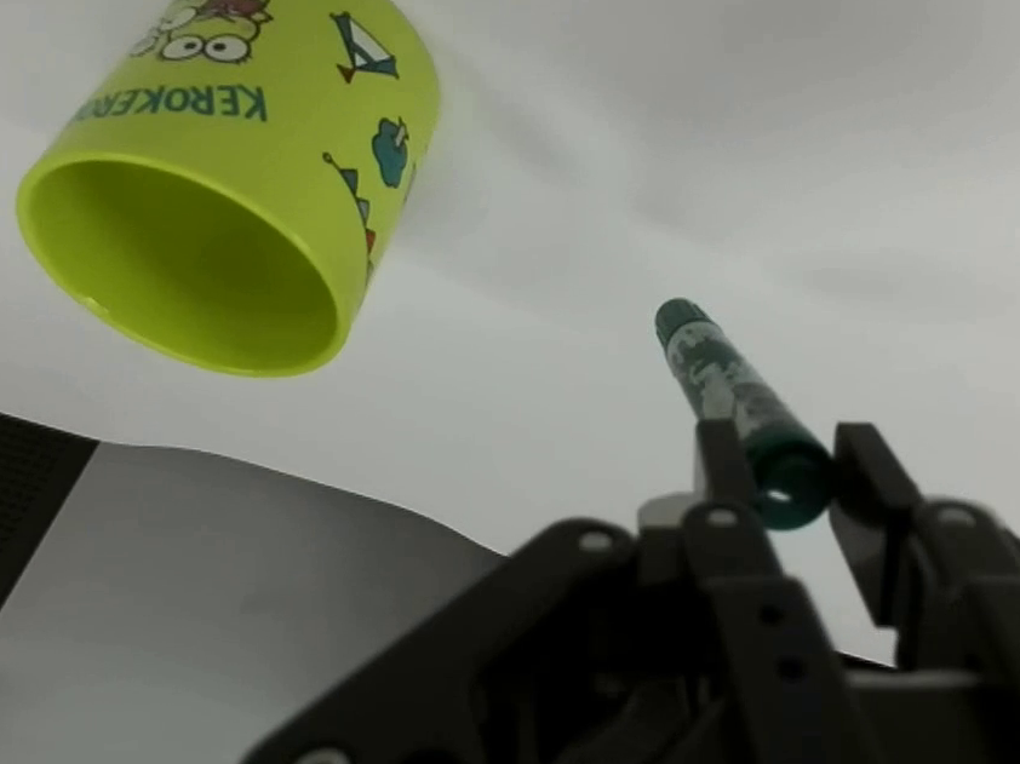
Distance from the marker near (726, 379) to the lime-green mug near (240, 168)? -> 4.9 in
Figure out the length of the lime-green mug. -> 4.9 in
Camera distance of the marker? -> 7.9 in
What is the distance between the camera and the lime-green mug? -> 8.3 in
